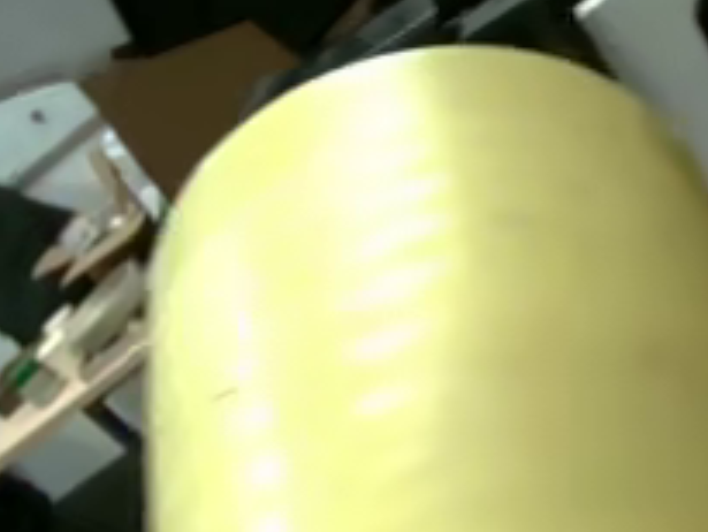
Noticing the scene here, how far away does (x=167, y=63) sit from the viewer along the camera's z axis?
796mm

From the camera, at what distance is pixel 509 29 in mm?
206

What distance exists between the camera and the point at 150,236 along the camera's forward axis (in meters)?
2.341

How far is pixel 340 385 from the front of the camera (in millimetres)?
91
